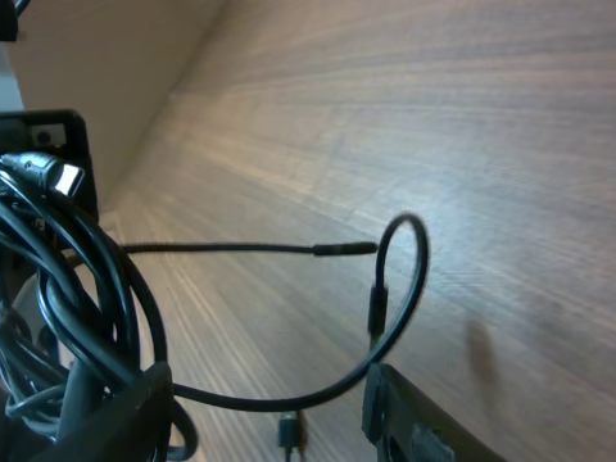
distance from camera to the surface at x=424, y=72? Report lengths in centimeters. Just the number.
35.0
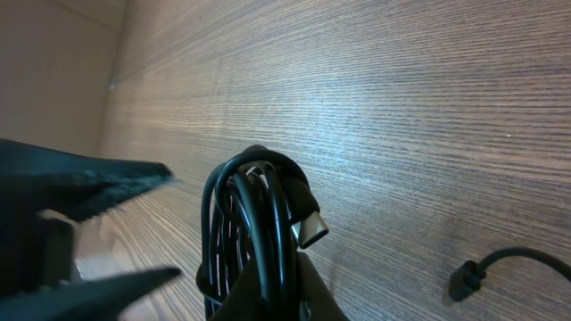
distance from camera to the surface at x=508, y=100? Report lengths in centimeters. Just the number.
15.0
